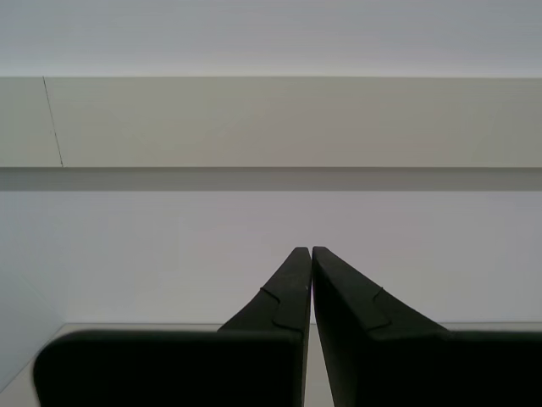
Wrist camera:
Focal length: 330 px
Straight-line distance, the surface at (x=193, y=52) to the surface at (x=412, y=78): 30.0 centimeters.
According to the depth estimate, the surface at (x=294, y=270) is 8.5 centimeters from the camera.
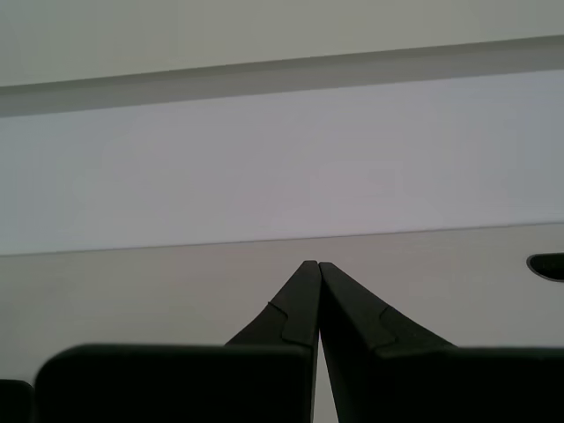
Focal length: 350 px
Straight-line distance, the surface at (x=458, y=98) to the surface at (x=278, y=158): 24.6 centimeters.
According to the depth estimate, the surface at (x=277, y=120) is 46.1 centimeters from the camera.
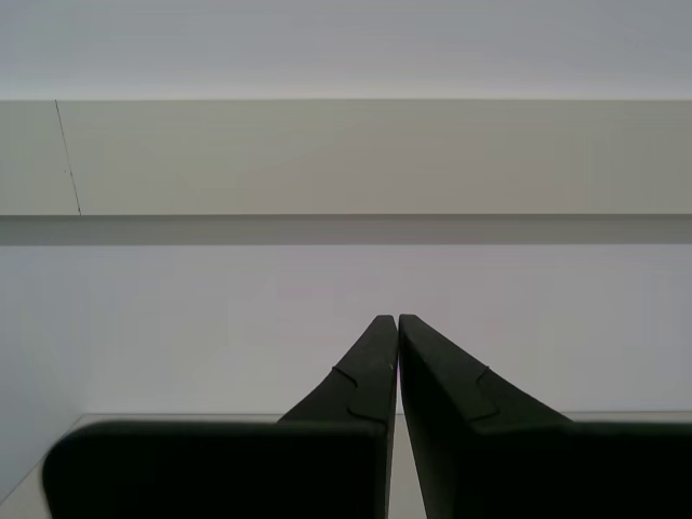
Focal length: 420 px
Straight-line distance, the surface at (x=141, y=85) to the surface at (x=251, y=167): 14.2 centimeters.
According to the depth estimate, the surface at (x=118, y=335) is 57.8 centimeters from the camera.
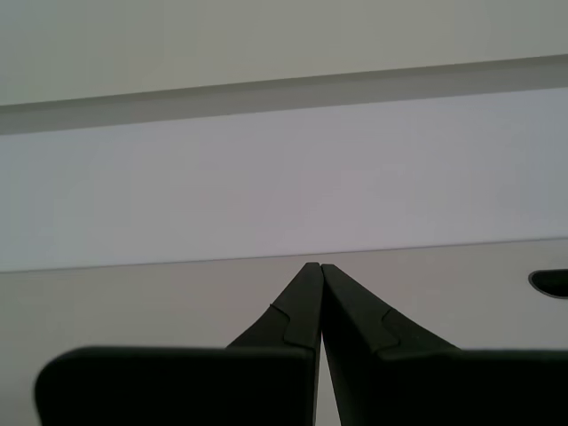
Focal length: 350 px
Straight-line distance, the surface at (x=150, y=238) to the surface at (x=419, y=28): 43.5 centimeters.
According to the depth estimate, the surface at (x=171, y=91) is 41.3 centimeters from the camera.
